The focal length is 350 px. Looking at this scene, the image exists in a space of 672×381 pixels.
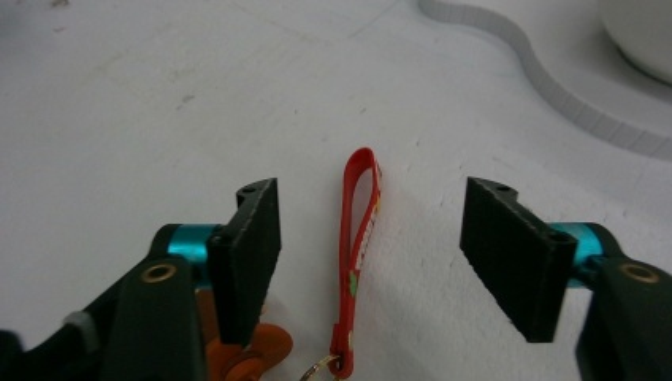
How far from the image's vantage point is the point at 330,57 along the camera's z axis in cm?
25.2

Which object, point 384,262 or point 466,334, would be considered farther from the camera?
point 384,262

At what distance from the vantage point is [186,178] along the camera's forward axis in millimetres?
207

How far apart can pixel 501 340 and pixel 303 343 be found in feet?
0.276

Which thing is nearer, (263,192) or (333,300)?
(263,192)

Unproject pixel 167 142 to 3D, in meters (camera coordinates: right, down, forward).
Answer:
(-0.110, -0.031, 0.224)

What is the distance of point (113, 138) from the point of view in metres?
0.231

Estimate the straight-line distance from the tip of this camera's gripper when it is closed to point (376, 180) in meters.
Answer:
0.065

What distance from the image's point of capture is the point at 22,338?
0.165m

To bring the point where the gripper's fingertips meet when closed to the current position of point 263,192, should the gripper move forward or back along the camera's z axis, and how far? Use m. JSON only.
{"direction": "back", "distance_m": 0.020}

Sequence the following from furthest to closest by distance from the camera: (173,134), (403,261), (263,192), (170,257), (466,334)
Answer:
1. (173,134)
2. (403,261)
3. (466,334)
4. (263,192)
5. (170,257)

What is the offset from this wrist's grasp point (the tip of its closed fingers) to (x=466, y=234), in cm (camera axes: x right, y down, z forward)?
(3.1, 0.7, -0.7)

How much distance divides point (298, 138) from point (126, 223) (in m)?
0.110

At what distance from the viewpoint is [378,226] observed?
0.586ft

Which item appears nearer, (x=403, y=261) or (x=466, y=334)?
(x=466, y=334)

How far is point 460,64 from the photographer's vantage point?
23.5cm

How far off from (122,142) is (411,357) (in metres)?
0.219

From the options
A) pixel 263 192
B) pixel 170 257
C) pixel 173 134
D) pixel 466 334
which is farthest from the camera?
pixel 173 134

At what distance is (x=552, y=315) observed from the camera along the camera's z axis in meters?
0.072

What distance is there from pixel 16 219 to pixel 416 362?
0.780 ft

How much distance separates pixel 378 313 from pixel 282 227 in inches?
2.57

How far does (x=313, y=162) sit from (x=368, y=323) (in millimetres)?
95

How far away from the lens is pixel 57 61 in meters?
0.290

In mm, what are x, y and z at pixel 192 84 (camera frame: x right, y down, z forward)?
(-105, -77, 253)

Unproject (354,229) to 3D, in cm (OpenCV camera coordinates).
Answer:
(1.0, 2.0, 17.9)

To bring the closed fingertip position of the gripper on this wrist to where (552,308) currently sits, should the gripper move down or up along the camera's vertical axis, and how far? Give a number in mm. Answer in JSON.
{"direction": "down", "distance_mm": 18}

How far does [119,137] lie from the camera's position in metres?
0.231
